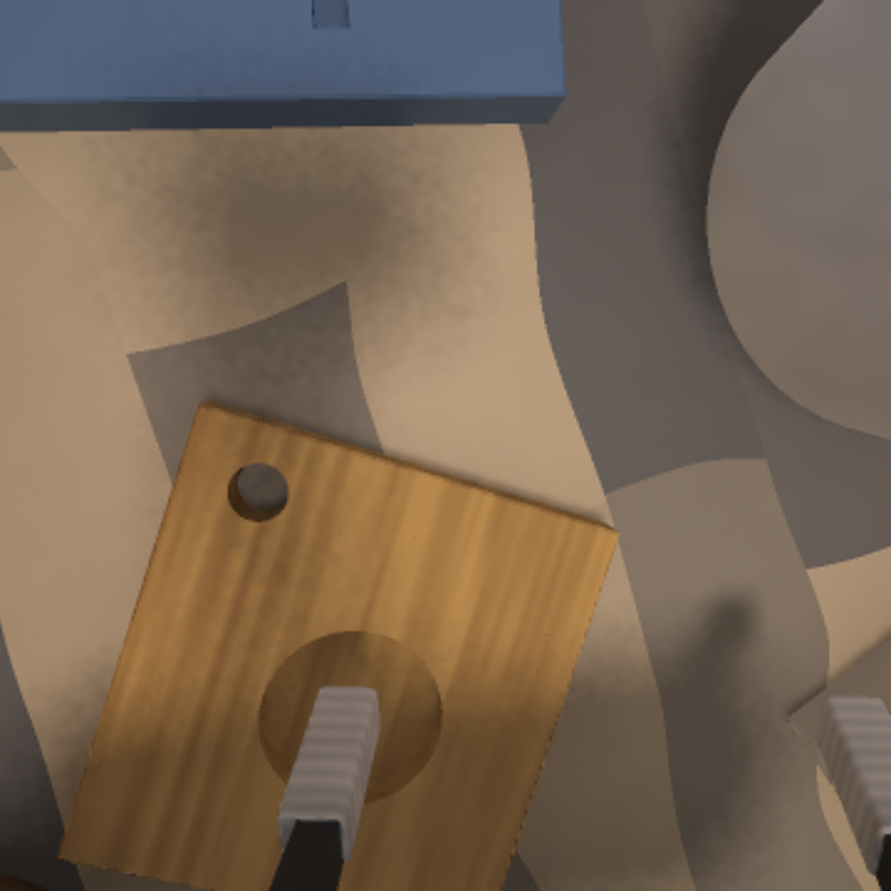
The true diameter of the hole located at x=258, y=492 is 0.01 m.
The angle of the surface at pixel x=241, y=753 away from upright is 90 degrees.
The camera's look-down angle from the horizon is 83 degrees.
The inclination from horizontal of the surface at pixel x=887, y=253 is 87 degrees.
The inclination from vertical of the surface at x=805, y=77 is 4 degrees.
